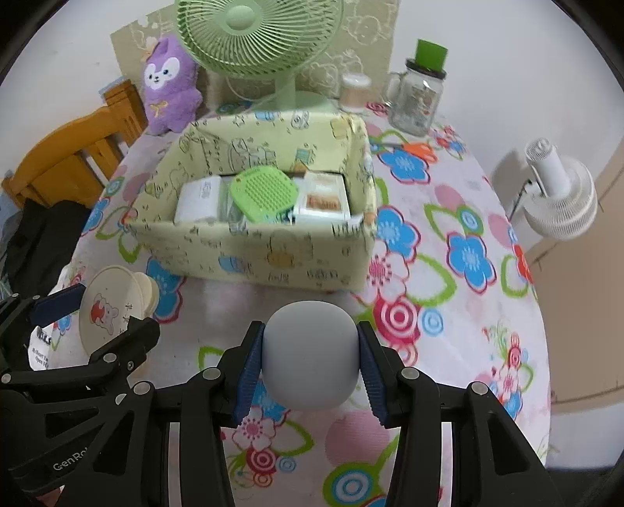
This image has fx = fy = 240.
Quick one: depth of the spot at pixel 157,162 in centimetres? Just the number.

33.3

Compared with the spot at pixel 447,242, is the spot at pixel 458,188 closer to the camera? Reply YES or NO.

NO

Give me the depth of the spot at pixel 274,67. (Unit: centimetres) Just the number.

23.3

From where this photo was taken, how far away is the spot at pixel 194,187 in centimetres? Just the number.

20.8

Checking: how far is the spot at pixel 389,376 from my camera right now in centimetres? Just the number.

7.3

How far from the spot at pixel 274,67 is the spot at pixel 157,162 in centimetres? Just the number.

25.6

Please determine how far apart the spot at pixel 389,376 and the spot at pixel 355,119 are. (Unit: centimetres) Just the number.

23.2

